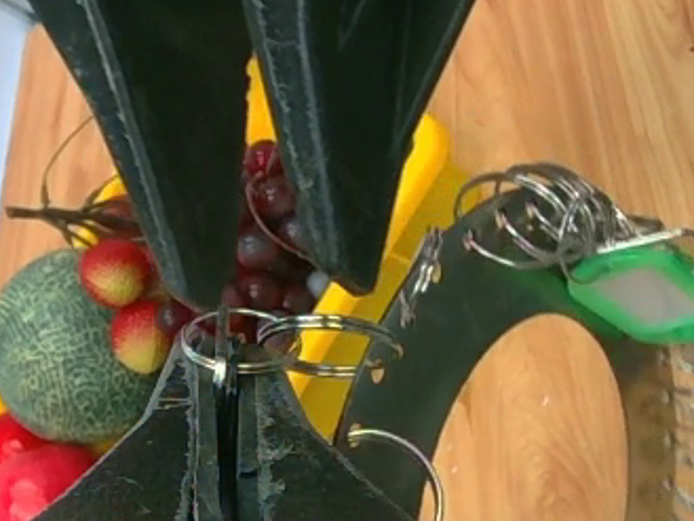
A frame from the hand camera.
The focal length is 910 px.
The surface at x=7, y=467 appears at a camera distance of 50.7 centimeters.
Comparing the surface at x=235, y=205 with the surface at x=1, y=431, the nearer to the camera is the surface at x=235, y=205.
Of the two, the surface at x=279, y=95 and the surface at x=536, y=148, the one nearest the camera is the surface at x=279, y=95.
The actual distance between the surface at x=235, y=205 and the surface at x=536, y=148 is close to 30.3 centimeters.
The camera's distance to the surface at x=294, y=81 comes out to 13.7 centimeters.
